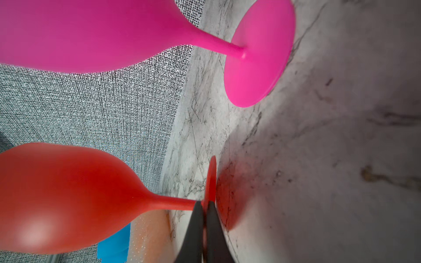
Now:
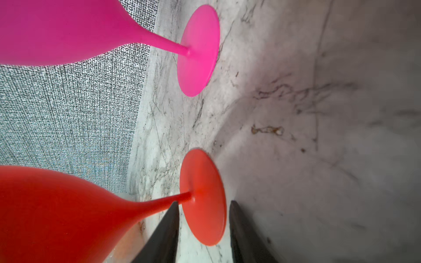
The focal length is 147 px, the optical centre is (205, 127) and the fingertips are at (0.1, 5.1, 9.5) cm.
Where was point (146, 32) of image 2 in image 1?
[197, 31]
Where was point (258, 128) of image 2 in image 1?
[380, 174]
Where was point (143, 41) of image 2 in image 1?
[192, 42]
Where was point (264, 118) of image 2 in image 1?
[400, 161]
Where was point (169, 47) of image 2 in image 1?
[220, 47]
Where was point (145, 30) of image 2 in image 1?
[197, 29]
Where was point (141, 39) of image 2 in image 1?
[191, 40]
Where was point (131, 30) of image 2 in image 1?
[183, 30]
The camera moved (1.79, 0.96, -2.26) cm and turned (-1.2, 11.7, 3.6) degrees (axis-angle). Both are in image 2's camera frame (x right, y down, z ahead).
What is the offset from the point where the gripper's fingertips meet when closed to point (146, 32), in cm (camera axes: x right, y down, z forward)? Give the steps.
Same point in image 1: (197, 31)
Lens distortion: small
Corrected for the turn = (197, 31) rotated by (1.2, -11.7, -3.6) degrees = (159, 25)
Shift in x = 159 − 146 = 13 px
Pixels from centre = 159 − 205 = -46 px
Depth = (focal length × move right − pixels from centre × move ahead) ÷ shift = (147 × 1.79 − (-46) × (-2.26)) ÷ 13 = (263.13 − 103.96) ÷ 13 = 159.17 ÷ 13 = 12.2 cm
Right of the camera ≈ -4.8 cm
Down from the camera ≈ -7.4 cm
From the fingertips = (right, down, depth) − fingertips = (-4.8, -7.4, 12.2) − (0.1, 5.1, 9.5) = (-4.9, -12.5, 2.7) cm
Between the fingers? no
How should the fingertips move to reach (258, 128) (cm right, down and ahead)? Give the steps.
Same point in image 1: (380, 174)
Lens distortion: small
Corrected for the turn = (380, 174) rotated by (1.2, -11.7, -3.6) degrees = (322, 154)
Shift in x = 322 − 258 = 64 px
Pixels from centre = 322 − 205 = 117 px
Depth = (focal length × move right − pixels from centre × move ahead) ÷ shift = (147 × 1.79 − 117 × (-2.26)) ÷ 64 = (263.13 − (-264.42)) ÷ 64 = 527.55 ÷ 64 = 8.2 cm
Right of the camera = (x − centre x) × depth ÷ focal length = (258 − 205) × 8.2 ÷ 147 = 3.0 cm
Down from the camera = (y − centre y) × depth ÷ focal length = (128 − 127) × 8.2 ÷ 147 = 0.1 cm
From the fingertips = (right, down, depth) − fingertips = (3.0, 0.1, 8.2) − (0.1, 5.1, 9.5) = (2.9, -5.0, -1.3) cm
Between the fingers? no
